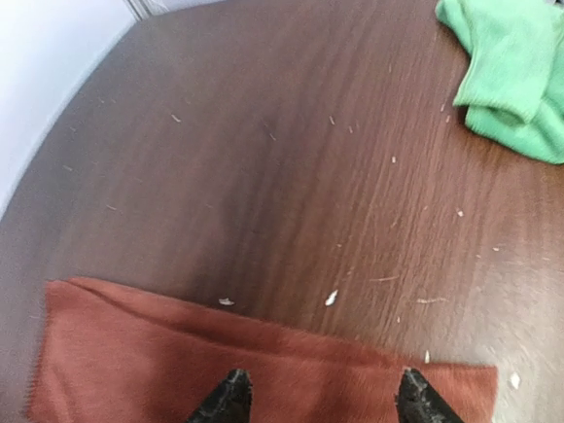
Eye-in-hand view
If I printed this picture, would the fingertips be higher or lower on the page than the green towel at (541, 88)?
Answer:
Lower.
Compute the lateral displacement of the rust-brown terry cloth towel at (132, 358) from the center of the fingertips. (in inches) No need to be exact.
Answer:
Left by 5 inches.
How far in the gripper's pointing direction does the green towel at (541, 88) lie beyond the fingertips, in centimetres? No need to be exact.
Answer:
14 centimetres.
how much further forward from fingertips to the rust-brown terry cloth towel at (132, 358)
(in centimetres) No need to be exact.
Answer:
7 centimetres.
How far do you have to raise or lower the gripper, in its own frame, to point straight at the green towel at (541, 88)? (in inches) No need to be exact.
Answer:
Up by 4 inches.
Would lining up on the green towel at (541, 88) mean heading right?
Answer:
Yes.
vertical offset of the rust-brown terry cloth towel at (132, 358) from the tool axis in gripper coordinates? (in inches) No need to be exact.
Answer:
Down by 3 inches.
